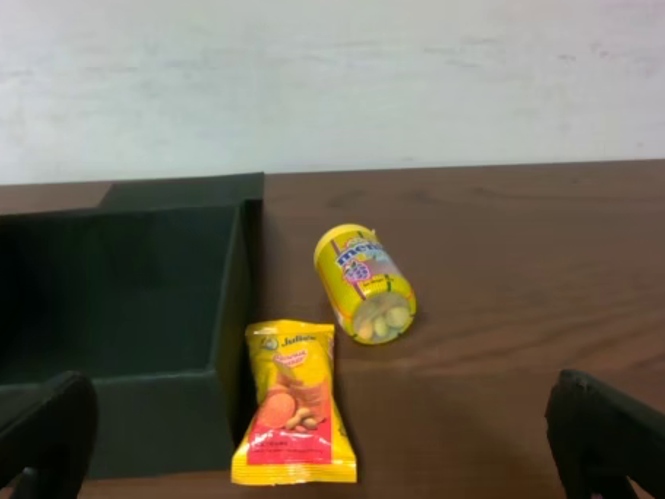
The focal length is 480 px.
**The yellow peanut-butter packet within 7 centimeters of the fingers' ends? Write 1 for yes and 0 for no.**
0

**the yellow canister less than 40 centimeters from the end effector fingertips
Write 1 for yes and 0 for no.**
1

